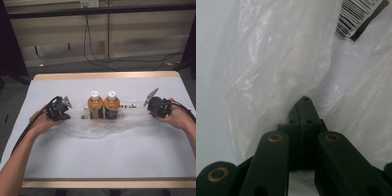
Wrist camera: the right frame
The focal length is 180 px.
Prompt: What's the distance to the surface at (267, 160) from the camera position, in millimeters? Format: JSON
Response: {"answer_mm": 60}

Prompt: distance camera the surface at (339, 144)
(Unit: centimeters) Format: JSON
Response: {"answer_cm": 7}

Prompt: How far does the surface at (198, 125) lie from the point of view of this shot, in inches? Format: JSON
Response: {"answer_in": 5}

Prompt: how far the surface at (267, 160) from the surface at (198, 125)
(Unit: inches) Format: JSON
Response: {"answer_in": 3}

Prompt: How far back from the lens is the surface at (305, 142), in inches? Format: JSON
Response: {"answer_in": 3}

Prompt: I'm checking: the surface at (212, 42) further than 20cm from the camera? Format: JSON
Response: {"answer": false}

